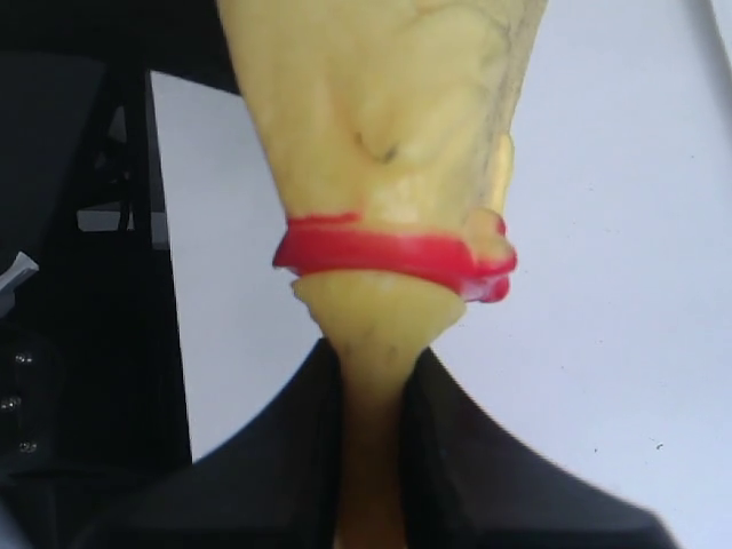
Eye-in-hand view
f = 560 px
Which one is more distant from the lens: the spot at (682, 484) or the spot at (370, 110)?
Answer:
The spot at (682, 484)
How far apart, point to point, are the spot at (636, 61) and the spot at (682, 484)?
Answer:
219 mm
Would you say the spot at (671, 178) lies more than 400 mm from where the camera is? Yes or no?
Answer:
No
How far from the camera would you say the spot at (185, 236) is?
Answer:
355 mm
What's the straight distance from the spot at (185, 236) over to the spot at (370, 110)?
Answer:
291 mm
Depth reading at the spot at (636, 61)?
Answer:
310 mm
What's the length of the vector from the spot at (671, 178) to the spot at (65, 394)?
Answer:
357 mm
